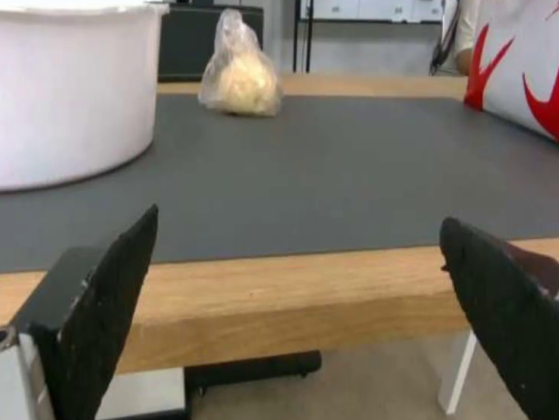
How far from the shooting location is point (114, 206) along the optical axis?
235mm

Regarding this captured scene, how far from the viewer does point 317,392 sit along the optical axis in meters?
1.167

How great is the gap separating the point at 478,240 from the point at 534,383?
0.031 metres

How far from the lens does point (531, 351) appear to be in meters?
0.083

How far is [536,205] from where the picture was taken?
0.281 meters

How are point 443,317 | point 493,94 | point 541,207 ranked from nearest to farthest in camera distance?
point 443,317 < point 541,207 < point 493,94

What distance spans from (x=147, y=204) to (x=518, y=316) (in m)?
0.212

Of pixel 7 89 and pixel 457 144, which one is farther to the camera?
pixel 457 144

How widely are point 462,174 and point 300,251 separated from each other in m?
0.193

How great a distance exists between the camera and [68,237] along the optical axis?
202 millimetres

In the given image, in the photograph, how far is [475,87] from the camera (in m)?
0.553

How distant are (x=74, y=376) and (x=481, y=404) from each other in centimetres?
137.5

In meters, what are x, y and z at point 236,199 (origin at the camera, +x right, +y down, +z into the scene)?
(-0.030, -0.005, 0.256)

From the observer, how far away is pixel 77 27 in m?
0.222

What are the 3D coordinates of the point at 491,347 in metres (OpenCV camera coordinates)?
(0.056, 0.027, 0.097)

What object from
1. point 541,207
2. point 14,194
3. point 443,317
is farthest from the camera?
point 541,207

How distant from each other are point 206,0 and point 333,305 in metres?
0.804

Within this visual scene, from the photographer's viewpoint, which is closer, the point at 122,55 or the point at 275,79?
the point at 122,55

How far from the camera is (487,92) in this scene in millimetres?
521

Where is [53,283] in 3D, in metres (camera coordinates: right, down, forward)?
(-0.053, 0.013, 0.084)

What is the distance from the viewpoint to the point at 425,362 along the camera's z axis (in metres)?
1.304

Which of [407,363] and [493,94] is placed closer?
[493,94]

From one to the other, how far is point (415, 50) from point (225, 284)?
3.771 meters
